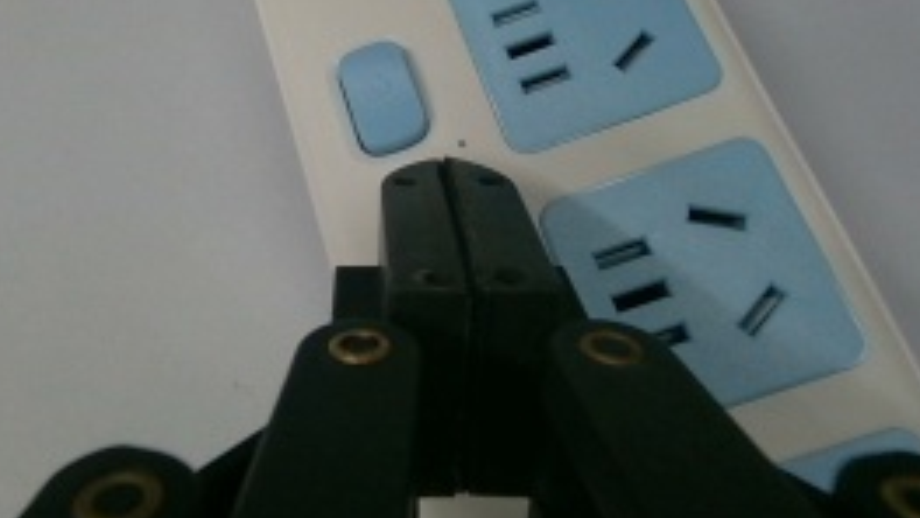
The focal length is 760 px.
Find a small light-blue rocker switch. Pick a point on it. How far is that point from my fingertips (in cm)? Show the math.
Where the fingertips would meet: at (422, 212), depth: about 11.2 cm
Small light-blue rocker switch: at (383, 96), depth: about 12.0 cm
Ahead = object depth - fingertip depth = 12.0 - 11.2 = 0.8 cm
Right of the fingertips: about -0.6 cm
Down from the fingertips: about -1.8 cm
Total distance = sqrt(ahead^2 + right^2 + down^2) = sqrt(0.8^2 + (-0.6)^2 + (-1.8)^2) = 2.1 cm
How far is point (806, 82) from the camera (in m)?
0.141
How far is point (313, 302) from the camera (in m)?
0.140
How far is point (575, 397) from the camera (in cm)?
6.2
